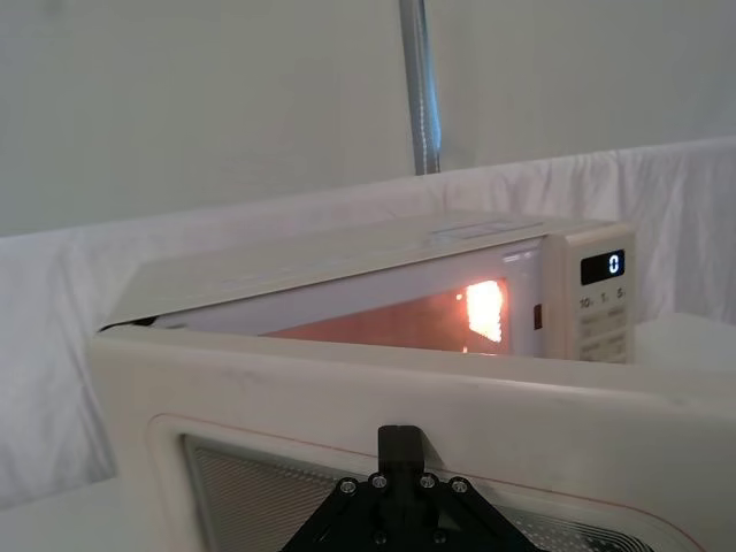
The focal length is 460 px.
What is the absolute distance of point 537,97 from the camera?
100.5cm

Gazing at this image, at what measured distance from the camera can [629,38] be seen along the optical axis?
3.456 feet

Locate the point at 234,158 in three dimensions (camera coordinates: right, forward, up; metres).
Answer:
(-0.250, 0.829, 0.217)

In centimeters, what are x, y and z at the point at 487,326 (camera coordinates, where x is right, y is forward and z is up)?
(9.1, 36.0, -3.9)

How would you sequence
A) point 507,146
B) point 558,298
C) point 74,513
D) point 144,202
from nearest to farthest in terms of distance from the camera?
point 558,298, point 74,513, point 144,202, point 507,146

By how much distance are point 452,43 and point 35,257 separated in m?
0.816

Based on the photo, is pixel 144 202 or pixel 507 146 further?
pixel 507 146

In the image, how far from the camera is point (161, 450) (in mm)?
232

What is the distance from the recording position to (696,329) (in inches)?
29.78

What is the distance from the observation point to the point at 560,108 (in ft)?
3.378

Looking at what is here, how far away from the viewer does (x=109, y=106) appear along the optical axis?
29.48 inches

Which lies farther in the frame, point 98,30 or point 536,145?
point 536,145

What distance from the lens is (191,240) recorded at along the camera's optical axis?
1.947 ft

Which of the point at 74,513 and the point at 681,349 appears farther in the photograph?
the point at 681,349

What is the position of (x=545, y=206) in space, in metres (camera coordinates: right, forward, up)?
(0.294, 0.767, 0.119)

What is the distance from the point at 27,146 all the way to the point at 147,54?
242mm

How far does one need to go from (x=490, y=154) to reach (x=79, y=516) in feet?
3.042

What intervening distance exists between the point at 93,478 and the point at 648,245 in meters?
0.991

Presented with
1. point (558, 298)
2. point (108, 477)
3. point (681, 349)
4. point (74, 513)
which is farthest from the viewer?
point (681, 349)

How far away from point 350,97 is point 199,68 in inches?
10.78

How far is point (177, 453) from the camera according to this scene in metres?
0.227

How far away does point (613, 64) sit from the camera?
3.451ft

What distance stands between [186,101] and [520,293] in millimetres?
687
